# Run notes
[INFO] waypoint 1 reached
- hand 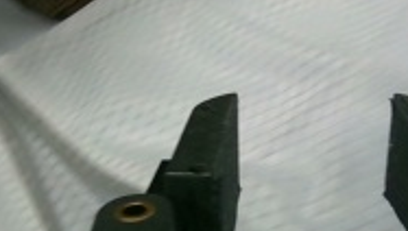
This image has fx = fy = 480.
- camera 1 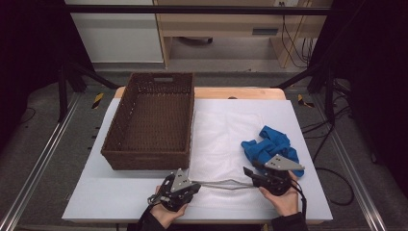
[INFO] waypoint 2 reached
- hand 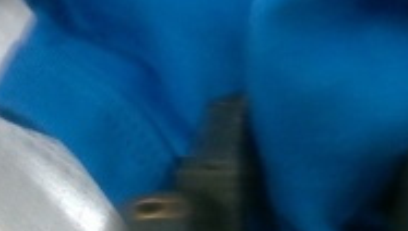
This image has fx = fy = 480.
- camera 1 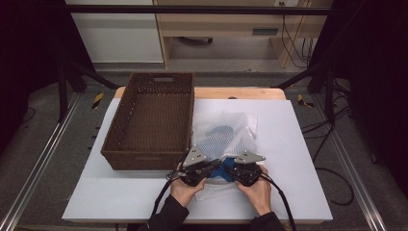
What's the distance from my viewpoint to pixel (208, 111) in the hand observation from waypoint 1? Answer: 100 mm
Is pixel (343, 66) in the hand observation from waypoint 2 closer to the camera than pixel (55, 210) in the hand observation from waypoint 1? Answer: yes
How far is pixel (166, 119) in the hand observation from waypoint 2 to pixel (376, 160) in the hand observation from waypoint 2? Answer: 45 mm
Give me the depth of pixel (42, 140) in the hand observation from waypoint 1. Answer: 216 mm
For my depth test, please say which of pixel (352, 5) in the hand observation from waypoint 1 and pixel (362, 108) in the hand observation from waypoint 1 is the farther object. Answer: pixel (352, 5) in the hand observation from waypoint 1
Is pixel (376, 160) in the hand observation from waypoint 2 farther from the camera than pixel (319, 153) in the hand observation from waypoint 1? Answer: no
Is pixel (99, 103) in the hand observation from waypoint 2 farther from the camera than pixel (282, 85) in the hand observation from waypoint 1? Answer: no
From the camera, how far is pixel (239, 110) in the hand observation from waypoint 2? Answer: 90 mm
